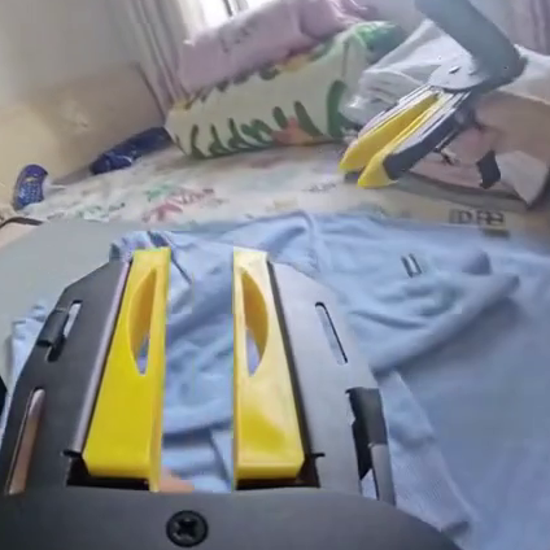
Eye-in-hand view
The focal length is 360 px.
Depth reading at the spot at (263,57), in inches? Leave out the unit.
44.5
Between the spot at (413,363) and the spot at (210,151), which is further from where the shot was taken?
spot at (210,151)
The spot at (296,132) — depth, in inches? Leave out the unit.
43.3
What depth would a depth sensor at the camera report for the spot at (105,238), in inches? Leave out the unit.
33.0
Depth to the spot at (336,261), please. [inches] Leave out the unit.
19.4
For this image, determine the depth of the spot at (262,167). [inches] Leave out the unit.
40.6
